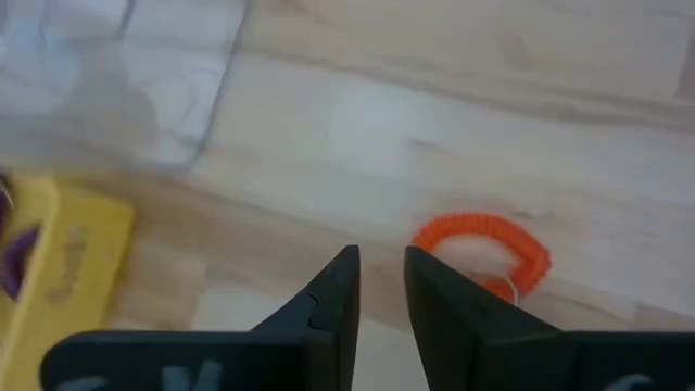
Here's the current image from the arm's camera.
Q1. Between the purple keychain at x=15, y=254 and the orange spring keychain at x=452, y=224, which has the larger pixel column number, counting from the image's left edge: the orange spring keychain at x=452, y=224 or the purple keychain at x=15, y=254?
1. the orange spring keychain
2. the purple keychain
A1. 1

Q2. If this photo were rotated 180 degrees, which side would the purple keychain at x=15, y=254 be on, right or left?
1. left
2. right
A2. 2

